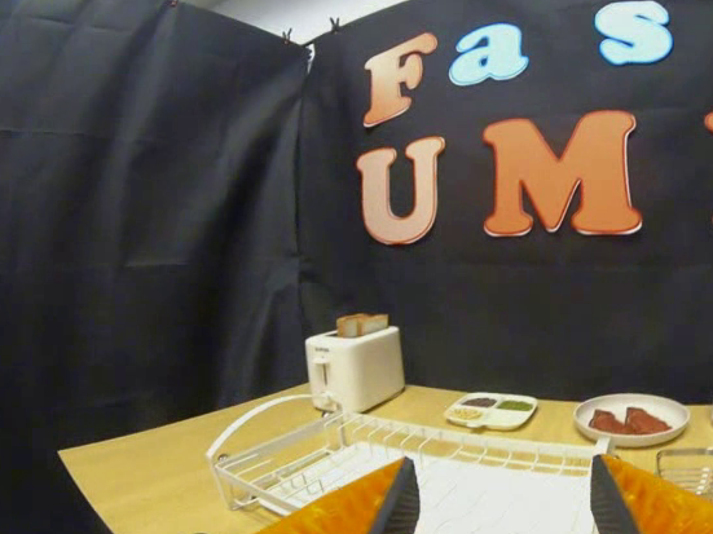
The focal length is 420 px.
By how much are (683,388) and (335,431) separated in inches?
24.93

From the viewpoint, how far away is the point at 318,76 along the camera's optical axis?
1.349 m

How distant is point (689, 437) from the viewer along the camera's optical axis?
16.21 inches

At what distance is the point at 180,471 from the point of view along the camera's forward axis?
51.8 cm

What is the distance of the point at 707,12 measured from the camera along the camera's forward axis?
20.94 inches

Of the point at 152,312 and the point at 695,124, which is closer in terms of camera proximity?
the point at 695,124

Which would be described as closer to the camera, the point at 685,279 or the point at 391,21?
the point at 685,279

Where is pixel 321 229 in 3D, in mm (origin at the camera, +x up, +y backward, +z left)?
(124, -1239, 106)

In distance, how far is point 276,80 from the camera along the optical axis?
1337 mm

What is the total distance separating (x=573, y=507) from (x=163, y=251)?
3.481 ft

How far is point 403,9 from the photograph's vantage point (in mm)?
1141

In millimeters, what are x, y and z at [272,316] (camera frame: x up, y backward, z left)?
(-155, -1202, 248)

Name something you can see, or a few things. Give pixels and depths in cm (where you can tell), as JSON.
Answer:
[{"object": "small wire basket", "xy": [699, 473]}, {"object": "small divided dish", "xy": [491, 410], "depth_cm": 65.2}, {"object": "white wire dish rack", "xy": [436, 486]}, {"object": "white toaster", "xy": [355, 367], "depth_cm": 71.7}]

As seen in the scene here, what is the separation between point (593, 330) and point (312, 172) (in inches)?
37.75

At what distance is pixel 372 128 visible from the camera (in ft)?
3.751

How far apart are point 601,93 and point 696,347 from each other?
63.2 cm

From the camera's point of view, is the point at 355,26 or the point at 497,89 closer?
the point at 497,89

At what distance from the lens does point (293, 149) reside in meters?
1.344
